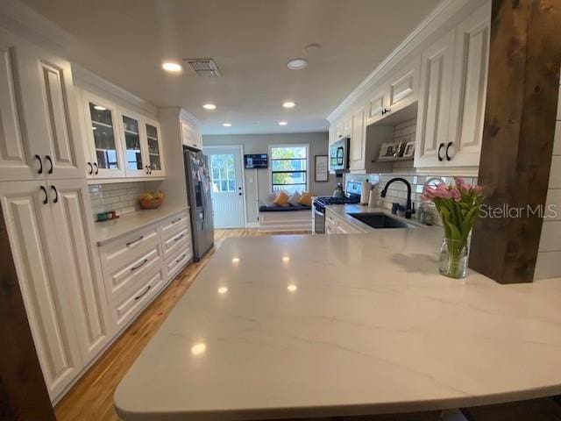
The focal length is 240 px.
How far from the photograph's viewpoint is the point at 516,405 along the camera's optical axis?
727 millimetres

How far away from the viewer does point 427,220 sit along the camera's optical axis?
1.95 m

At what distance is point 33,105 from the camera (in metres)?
1.31

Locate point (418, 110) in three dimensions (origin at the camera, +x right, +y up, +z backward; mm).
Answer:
(937, 675, -1648)

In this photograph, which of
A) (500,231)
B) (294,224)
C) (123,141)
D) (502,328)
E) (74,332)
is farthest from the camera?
(294,224)

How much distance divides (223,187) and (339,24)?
4718 millimetres

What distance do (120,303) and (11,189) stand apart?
1.23 m

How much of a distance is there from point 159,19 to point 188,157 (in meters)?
2.22

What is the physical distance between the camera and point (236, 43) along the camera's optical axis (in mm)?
1654

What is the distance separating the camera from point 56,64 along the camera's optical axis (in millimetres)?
1453

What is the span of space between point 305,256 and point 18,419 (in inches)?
45.2

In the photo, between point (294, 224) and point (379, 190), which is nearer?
point (379, 190)

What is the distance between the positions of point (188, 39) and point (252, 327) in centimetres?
179

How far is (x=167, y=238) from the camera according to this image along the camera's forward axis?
292 cm

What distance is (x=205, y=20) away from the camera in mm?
1400

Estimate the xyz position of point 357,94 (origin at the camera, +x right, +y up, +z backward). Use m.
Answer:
(0.85, 1.29, -2.69)

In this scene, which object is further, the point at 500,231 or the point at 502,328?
the point at 500,231

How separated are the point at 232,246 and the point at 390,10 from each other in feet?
5.21

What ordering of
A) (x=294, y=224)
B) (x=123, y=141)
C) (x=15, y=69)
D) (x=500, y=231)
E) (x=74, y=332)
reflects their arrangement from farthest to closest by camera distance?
(x=294, y=224)
(x=123, y=141)
(x=74, y=332)
(x=15, y=69)
(x=500, y=231)

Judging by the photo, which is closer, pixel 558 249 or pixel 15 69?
pixel 558 249

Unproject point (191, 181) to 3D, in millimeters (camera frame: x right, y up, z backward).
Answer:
(-1299, 416, -3547)

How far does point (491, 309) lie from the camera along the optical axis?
0.72m

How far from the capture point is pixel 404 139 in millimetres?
2396
